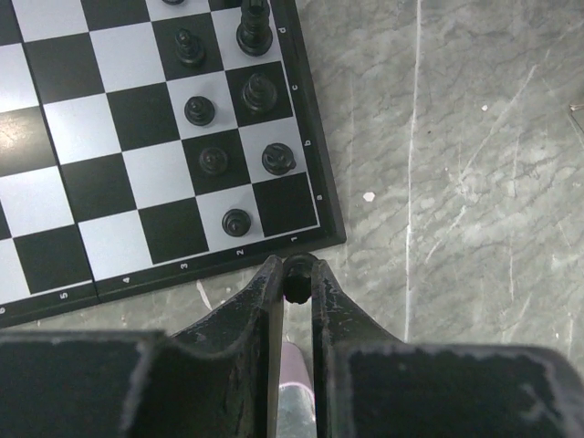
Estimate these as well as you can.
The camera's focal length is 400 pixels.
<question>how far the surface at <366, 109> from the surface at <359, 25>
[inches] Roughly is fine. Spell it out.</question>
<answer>two inches</answer>
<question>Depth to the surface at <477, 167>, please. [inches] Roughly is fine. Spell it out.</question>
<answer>ten inches</answer>
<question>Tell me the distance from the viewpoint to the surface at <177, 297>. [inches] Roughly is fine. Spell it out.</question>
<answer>nine inches</answer>
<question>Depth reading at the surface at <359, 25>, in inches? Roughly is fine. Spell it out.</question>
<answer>nine inches</answer>
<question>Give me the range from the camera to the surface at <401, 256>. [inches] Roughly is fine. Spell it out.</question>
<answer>ten inches</answer>
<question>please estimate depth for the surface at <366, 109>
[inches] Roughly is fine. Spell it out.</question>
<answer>ten inches</answer>
